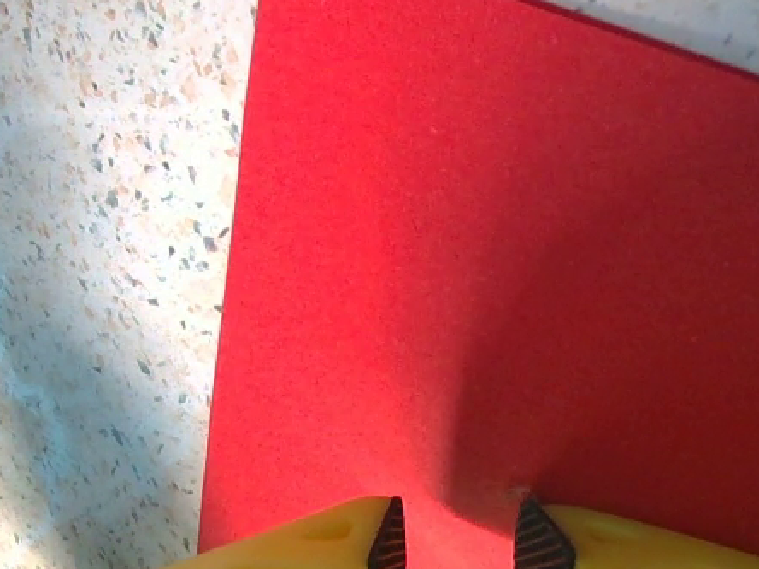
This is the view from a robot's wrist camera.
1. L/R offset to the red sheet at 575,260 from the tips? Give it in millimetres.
12 mm right
